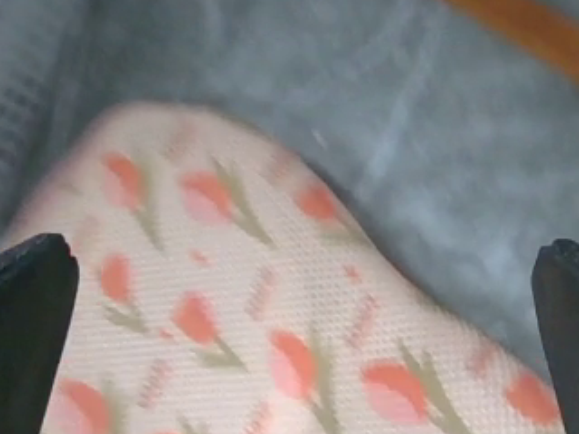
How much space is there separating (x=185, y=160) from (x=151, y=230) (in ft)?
0.117

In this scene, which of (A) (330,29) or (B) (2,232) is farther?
(B) (2,232)

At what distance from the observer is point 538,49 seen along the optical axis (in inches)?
12.65

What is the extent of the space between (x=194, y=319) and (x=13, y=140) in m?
0.162

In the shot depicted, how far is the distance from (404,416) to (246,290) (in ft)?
0.280

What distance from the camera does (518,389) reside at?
0.285 m

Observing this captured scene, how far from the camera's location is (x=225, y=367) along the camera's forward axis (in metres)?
0.341

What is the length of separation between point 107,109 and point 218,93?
0.070 m

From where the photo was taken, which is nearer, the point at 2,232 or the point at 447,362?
the point at 447,362

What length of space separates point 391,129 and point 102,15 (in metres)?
0.198

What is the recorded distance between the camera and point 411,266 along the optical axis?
0.342 metres

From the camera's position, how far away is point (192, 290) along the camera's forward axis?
351 millimetres

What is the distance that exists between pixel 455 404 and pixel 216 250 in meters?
0.122

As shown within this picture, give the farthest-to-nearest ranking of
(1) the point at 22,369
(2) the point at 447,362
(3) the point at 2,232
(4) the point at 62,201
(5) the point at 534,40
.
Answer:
(3) the point at 2,232
(4) the point at 62,201
(5) the point at 534,40
(2) the point at 447,362
(1) the point at 22,369

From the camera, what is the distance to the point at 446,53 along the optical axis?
1.168 ft

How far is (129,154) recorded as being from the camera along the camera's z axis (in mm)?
369

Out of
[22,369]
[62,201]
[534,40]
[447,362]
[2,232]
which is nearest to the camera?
[22,369]

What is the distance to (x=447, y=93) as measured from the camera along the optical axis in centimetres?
35.2

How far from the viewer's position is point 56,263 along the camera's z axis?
0.472 ft

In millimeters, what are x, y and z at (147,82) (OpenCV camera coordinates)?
(-77, -74, 428)

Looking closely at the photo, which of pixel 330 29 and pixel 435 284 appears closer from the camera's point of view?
pixel 435 284

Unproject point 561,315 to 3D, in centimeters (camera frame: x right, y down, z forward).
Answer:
(4.6, 1.6, 13.1)

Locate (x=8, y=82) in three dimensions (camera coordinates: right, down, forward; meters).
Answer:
(-0.145, -0.070, 0.408)
